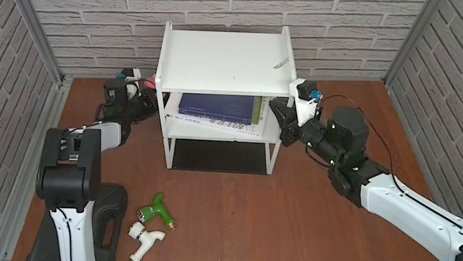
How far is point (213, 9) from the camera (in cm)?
105.3
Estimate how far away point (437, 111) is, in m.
1.02
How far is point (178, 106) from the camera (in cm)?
89.5
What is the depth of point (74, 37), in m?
1.13
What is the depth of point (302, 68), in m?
1.24
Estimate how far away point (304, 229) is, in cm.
89.3
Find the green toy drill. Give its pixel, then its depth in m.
(146, 214), 0.884 m
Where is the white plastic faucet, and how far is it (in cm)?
(146, 238), 85.8 cm
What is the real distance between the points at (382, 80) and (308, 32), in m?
0.36
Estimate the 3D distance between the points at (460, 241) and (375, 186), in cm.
14.4
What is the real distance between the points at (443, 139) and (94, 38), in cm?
110.2
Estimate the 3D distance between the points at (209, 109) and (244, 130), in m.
0.10
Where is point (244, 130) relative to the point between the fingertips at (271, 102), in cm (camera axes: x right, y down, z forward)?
-5.4, 6.7, 6.1
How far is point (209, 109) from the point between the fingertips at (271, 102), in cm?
16.0
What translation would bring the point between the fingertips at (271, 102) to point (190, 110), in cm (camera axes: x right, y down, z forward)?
-18.9, 1.7, 7.5
